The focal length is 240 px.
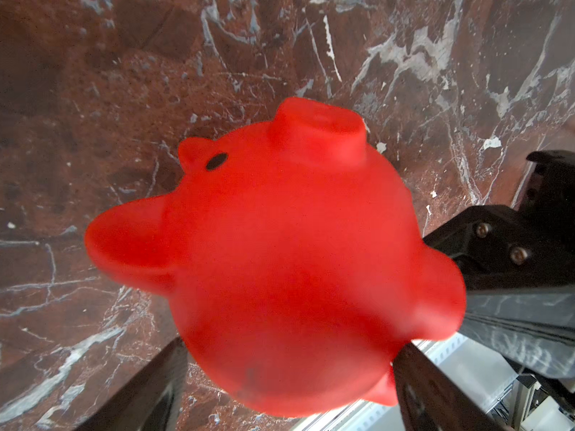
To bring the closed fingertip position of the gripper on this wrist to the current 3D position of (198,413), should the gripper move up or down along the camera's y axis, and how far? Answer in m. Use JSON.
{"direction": "down", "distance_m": 0.107}

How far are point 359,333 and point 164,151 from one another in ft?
0.385

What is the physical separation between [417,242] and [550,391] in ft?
0.380

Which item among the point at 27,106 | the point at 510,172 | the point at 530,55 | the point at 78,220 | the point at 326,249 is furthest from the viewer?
the point at 510,172

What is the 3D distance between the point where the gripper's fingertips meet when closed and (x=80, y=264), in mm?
117

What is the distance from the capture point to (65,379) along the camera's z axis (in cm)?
14.8

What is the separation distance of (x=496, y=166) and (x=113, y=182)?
1.042 ft

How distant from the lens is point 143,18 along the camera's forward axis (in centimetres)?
10.2

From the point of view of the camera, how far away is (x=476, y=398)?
0.521 meters

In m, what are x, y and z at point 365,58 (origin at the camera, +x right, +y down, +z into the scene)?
(0.048, -0.090, 0.146)

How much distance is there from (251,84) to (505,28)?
0.201m

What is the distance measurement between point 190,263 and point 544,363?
0.144 metres

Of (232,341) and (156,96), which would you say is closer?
(232,341)

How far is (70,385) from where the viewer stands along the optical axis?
0.495ft

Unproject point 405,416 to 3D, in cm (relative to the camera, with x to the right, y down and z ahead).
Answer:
(4.2, 6.6, 8.5)

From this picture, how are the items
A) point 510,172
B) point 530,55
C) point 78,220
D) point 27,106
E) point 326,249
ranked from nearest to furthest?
point 326,249 < point 27,106 < point 78,220 < point 530,55 < point 510,172

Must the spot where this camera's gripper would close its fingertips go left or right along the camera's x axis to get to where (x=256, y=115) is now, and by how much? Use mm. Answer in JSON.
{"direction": "left", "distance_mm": 18}

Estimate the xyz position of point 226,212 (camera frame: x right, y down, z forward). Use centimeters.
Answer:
(-1.8, -0.1, 7.0)

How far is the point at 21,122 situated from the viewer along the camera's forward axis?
100mm

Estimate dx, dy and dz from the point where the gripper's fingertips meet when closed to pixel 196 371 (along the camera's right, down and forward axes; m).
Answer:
(-0.071, 0.062, 0.090)

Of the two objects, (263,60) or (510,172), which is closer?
(263,60)

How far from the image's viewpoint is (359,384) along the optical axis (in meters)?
0.075

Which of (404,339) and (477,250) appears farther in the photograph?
(477,250)

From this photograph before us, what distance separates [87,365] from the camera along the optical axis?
5.93 inches

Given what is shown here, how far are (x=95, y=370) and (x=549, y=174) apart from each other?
0.272 meters

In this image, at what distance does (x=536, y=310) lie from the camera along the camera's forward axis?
9.0cm

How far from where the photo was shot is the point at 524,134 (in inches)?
9.34
